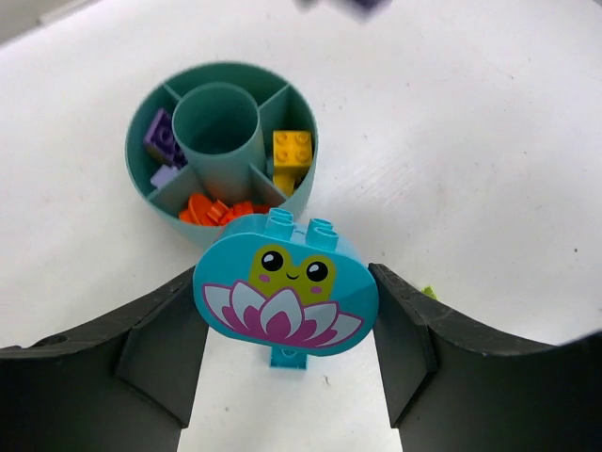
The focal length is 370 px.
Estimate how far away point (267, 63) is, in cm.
42.4
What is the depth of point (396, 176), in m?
0.382
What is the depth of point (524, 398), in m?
0.048
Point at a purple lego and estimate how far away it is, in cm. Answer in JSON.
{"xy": [160, 141], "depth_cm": 30.2}
